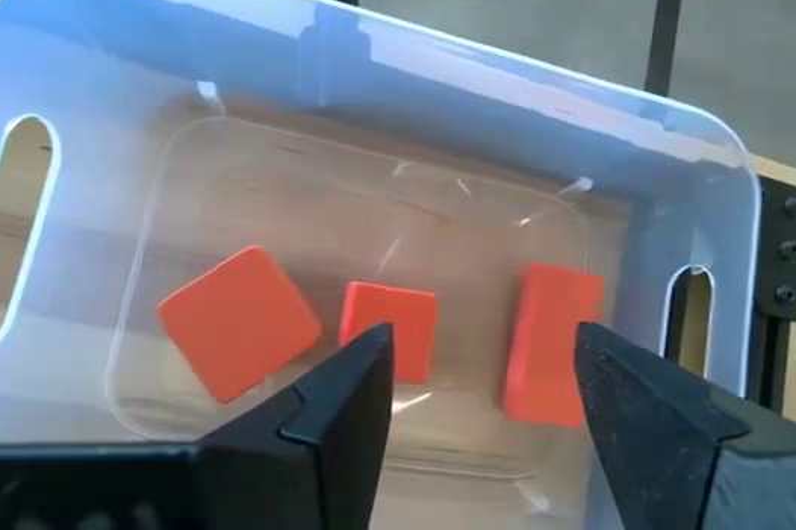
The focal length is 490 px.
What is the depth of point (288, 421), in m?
0.063
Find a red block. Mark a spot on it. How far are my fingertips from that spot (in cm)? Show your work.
Where the fingertips would meet: at (491, 341), depth ≈ 10.9 cm
Red block: at (560, 297), depth ≈ 19.9 cm
Ahead = object depth - fingertip depth = 19.9 - 10.9 = 9.0 cm
Right of the fingertips ≈ 3.7 cm
Down from the fingertips ≈ -0.2 cm
Distance = sqrt(ahead^2 + right^2 + down^2) = sqrt(9.0^2 + 3.7^2 + (-0.2)^2) = 9.7 cm
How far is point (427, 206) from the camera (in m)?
0.206
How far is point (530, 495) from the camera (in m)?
0.204
